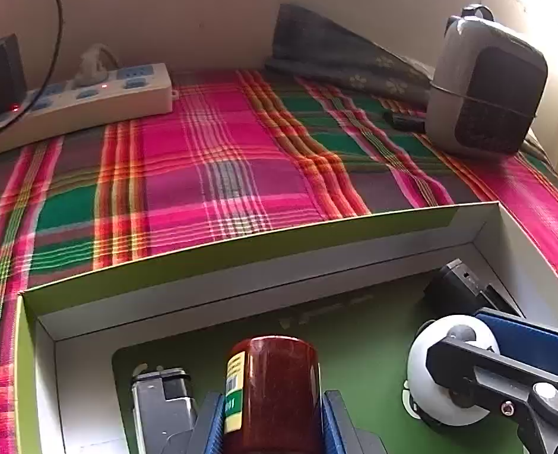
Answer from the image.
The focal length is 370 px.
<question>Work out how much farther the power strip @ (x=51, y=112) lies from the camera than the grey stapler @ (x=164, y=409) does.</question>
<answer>140 millimetres</answer>
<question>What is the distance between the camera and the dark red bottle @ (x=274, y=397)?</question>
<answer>94 millimetres</answer>
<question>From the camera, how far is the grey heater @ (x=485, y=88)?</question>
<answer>258 millimetres</answer>
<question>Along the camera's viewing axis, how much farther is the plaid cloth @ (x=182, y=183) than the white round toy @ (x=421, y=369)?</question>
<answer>86 millimetres</answer>
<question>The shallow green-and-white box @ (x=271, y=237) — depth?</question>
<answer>141 millimetres</answer>
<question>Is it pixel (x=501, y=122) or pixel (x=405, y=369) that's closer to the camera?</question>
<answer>pixel (x=405, y=369)</answer>
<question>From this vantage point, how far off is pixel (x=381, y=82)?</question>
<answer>380 millimetres</answer>
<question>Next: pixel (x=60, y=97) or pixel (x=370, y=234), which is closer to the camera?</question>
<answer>pixel (x=370, y=234)</answer>
